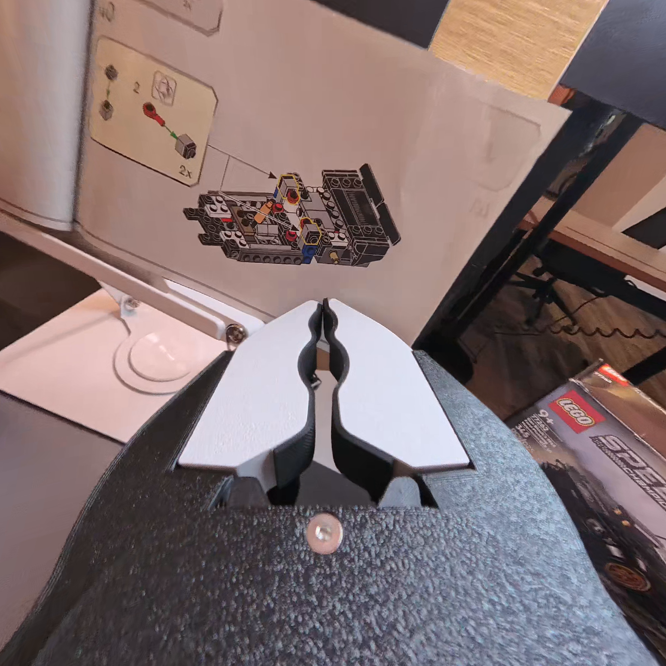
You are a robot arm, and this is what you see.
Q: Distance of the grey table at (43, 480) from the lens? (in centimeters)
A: 20.9cm
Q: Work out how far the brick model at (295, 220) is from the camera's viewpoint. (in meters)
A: 0.124m
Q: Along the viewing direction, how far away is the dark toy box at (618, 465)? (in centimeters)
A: 25.4cm
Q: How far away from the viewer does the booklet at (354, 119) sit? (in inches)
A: 4.2in
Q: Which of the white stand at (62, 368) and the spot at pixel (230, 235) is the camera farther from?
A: the white stand at (62, 368)
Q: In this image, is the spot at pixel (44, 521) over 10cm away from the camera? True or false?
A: true
